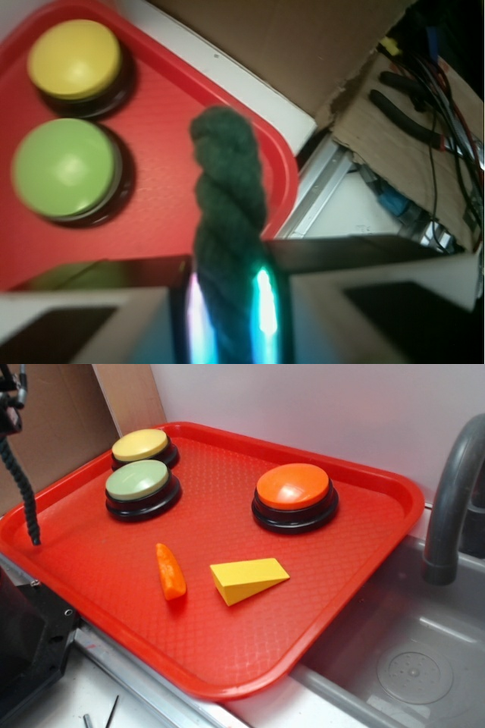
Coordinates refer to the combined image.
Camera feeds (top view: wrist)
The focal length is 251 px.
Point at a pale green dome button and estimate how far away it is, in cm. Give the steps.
Location: (64, 169)
Endpoints: (29, 208), (104, 132)
Size in the image = √((104 − 29)² + (208 − 132)²) = 107 px
Real size ≈ 7.3 cm
Depth = focal length × real size / size in the image = 251 × 7.3 / 107 = 17.1 cm
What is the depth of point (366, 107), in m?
0.22
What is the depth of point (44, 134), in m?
0.17
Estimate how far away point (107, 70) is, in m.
0.18
